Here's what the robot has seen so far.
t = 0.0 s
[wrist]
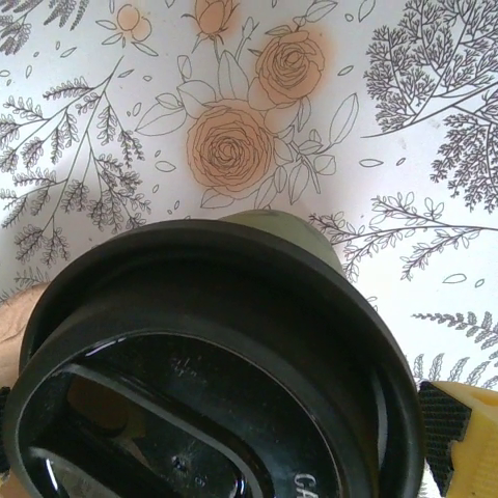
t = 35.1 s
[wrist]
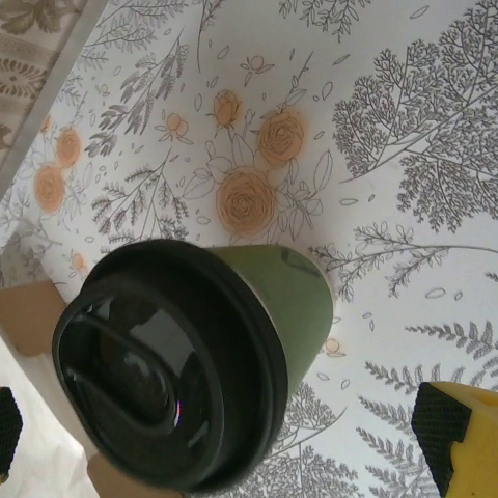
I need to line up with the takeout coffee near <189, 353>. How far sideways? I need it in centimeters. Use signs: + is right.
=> -0.8
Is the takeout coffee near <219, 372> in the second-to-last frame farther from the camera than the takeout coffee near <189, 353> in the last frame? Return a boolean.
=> false
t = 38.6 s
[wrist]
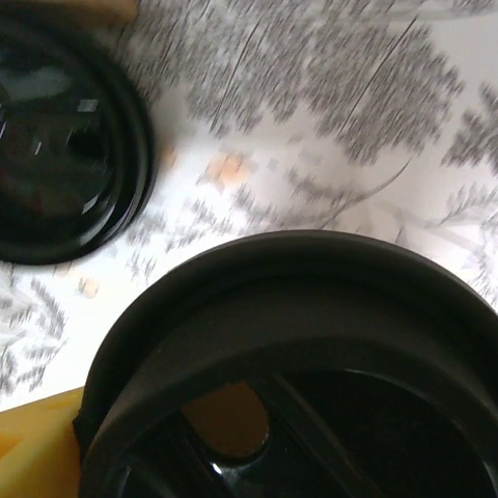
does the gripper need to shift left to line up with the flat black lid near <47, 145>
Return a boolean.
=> true
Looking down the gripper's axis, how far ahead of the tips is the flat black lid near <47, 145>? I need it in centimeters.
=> 8.8
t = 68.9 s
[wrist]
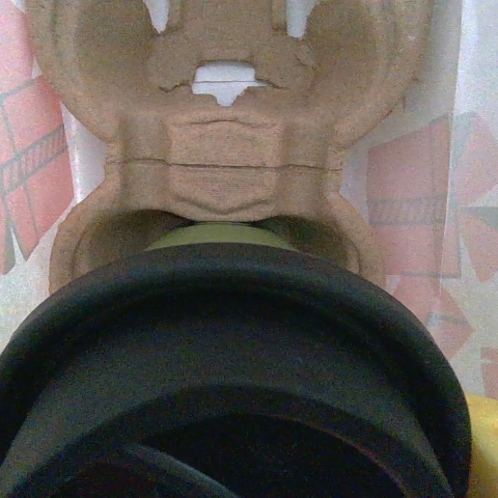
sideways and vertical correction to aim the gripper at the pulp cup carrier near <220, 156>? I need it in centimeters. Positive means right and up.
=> +0.1, +4.7
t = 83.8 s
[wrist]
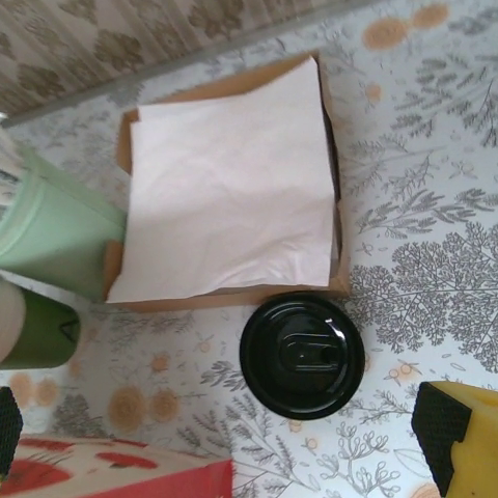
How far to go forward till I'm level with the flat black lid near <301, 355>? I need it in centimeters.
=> 17.5
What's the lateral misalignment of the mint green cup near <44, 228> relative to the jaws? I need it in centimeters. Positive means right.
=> -13.6
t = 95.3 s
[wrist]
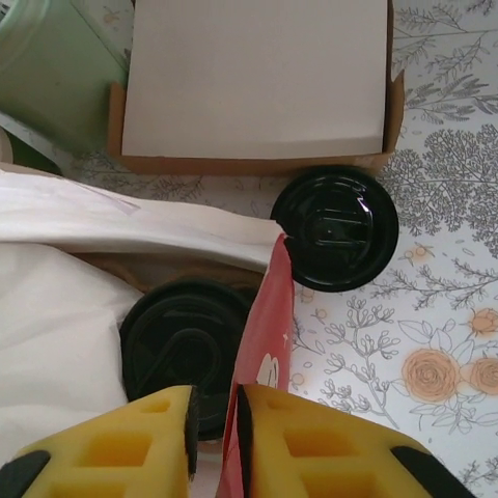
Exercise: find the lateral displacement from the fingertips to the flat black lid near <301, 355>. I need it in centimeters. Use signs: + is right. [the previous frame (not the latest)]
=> +6.8
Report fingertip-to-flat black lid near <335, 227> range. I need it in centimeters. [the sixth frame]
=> 23.6
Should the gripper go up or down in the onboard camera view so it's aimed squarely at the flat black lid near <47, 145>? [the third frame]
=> up
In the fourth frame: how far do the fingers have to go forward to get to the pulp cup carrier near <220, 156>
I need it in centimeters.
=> 4.4
